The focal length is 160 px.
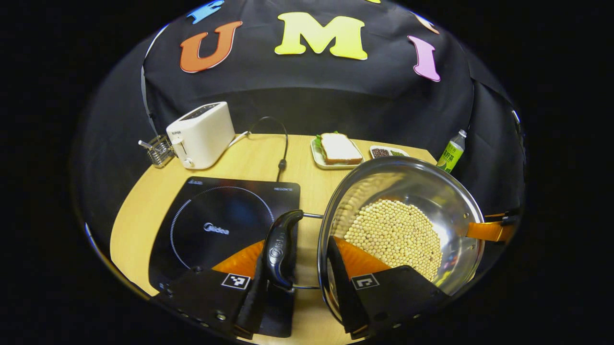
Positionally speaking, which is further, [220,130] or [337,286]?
[220,130]

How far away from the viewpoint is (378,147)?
445 millimetres

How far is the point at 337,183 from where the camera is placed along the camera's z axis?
1.114ft

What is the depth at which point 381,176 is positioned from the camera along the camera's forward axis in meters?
0.188

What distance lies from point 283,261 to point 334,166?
0.980 feet

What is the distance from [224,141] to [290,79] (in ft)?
1.069

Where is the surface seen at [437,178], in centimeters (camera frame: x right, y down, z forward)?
(20.5, 0.6, 17.3)

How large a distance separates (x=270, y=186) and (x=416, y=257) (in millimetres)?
271

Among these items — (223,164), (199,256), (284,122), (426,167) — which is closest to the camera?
(199,256)

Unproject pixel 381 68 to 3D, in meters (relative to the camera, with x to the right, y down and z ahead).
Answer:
(0.277, -0.445, 0.382)

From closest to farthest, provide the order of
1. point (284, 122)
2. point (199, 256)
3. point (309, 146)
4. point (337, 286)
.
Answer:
1. point (337, 286)
2. point (199, 256)
3. point (309, 146)
4. point (284, 122)

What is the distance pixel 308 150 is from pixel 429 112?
563 millimetres

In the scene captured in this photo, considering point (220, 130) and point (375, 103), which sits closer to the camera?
point (220, 130)

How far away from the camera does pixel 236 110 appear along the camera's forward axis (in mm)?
500

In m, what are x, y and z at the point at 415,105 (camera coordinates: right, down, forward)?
(0.458, -0.329, 0.456)

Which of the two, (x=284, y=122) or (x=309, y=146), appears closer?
(x=309, y=146)

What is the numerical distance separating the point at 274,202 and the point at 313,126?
1.400 feet

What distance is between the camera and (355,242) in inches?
6.40

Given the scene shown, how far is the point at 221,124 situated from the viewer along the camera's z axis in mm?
382

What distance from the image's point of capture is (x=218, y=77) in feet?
1.286

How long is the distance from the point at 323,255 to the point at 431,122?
722mm

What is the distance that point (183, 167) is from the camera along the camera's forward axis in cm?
36.4

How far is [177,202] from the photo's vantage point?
21.4cm
